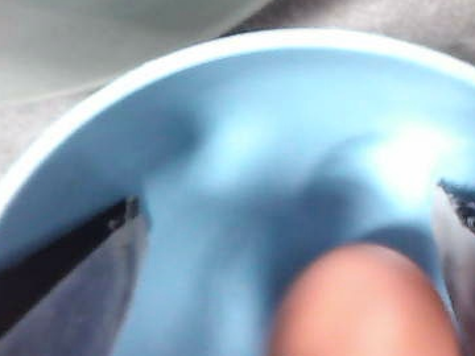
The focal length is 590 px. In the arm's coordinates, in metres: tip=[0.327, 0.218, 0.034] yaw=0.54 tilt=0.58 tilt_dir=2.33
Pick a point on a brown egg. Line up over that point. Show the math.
Brown egg: at (368, 325)
Spot straight below the gripper: (296, 213)
Offset right in the picture ≈ 0.017 m
Offset up in the picture ≈ -0.021 m
Picture right, in the arm's axes = (cos(yaw), sin(yaw)) = (cos(0.54), sin(0.54)) = (0.858, 0.514)
Picture up, in the arm's axes = (-sin(yaw), cos(yaw)) = (-0.514, 0.858)
Move = offset right * picture right + offset up * picture up = 0.017 * (0.858, 0.514) + (-0.021) * (-0.514, 0.858) = (0.025, -0.009) m
Goal = tip + move = (0.327, 0.218) + (0.025, -0.009) = (0.352, 0.209) m
Distance to move = sqrt(0.025^2 + (-0.009)^2) = 0.027 m
Lined up to begin with (within 0.02 m)? 0.027 >= 0.02, so no
